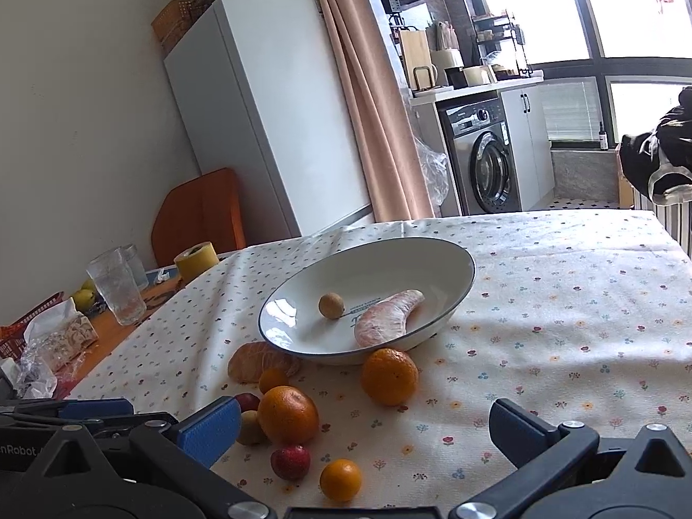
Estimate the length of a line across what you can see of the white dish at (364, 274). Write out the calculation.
True size ≈ 19.0 cm
Opposite edges: (261, 332), (474, 272)
Apparent size = sqrt((474 - 261)^2 + (332 - 272)^2) = 221 px
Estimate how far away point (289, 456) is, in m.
0.222
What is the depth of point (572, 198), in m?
2.393
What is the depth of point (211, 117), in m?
1.136
